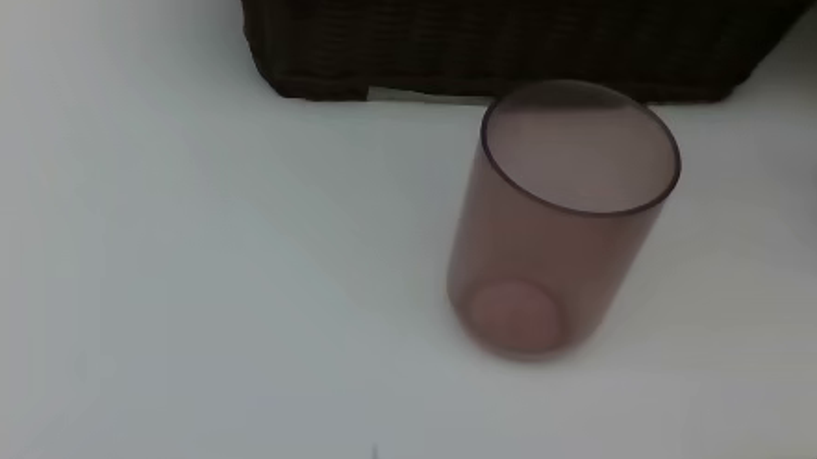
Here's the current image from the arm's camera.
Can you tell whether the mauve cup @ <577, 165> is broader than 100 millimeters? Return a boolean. false
